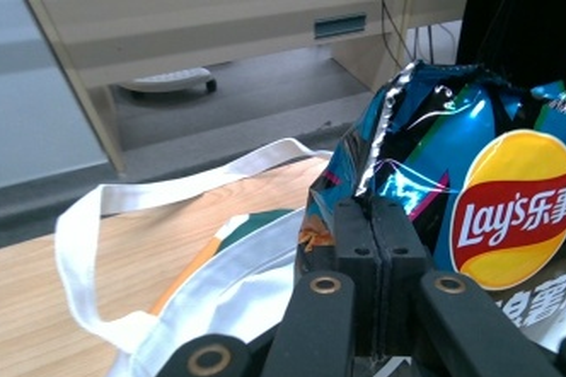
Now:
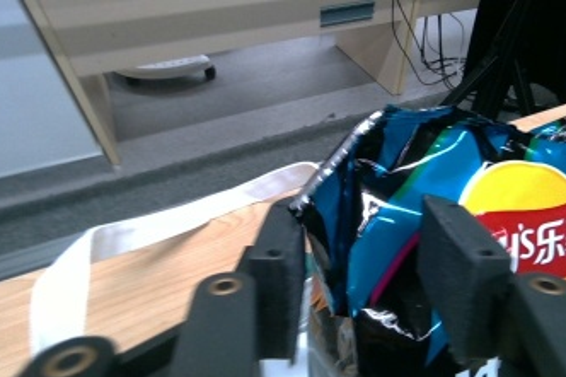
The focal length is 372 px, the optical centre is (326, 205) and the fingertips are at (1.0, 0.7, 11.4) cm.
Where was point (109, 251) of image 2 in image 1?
[118, 207]
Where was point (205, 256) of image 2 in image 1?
[199, 220]
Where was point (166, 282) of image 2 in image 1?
[164, 241]
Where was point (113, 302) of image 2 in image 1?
[119, 257]
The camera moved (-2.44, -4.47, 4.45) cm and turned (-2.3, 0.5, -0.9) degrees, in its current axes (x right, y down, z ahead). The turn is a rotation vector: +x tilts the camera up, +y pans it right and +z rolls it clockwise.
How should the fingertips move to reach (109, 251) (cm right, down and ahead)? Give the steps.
Same point in image 1: (118, 207)
Lens distortion: small
With the camera's turn undone = (118, 207) rotated by (2.3, -0.5, 0.9) degrees = (114, 189)
Parallax in y = 189 − 251 = -62 px
Pixels from centre = 189 − 205 = -16 px
Depth = (focal length × move down − pixels from centre × move ahead) ÷ parallax = (372 × (-4.47) − (-16) × 4.45) ÷ (-62) = (-1662.84 − (-71.2)) ÷ (-62) = -1591.64 ÷ (-62) = 25.7 cm
Right of the camera = (x − centre x) × depth ÷ focal length = (109 − 326) × 25.7 ÷ 372 = -15.0 cm
Down from the camera = (y − centre y) × depth ÷ focal length = (251 − 205) × 25.7 ÷ 372 = 3.2 cm
Offset = (right, down, depth) − fingertips = (-15.0, 3.2, 25.7) − (1.0, 0.7, 11.4) = (-16.0, 2.5, 14.3) cm
Would closing now pinch that exact spot? no
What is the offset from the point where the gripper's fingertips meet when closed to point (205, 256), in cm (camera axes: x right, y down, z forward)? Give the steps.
Same point in image 1: (199, 220)
Lens distortion: small
With the camera's turn undone = (199, 220) rotated by (2.3, -0.5, 0.9) degrees = (195, 203)
Parallax in y = 203 − 256 = -53 px
Pixels from centre = 203 − 205 = -2 px
Depth = (focal length × move down − pixels from centre × move ahead) ÷ parallax = (372 × (-4.47) − (-2) × 4.45) ÷ (-53) = (-1662.84 − (-8.9)) ÷ (-53) = -1653.94 ÷ (-53) = 31.2 cm
Right of the camera = (x − centre x) × depth ÷ focal length = (205 − 326) × 31.2 ÷ 372 = -10.1 cm
Down from the camera = (y − centre y) × depth ÷ focal length = (256 − 205) × 31.2 ÷ 372 = 4.3 cm
Offset = (right, down, depth) − fingertips = (-10.1, 4.3, 31.2) − (1.0, 0.7, 11.4) = (-11.1, 3.6, 19.8) cm
Would closing now pinch that exact spot? no
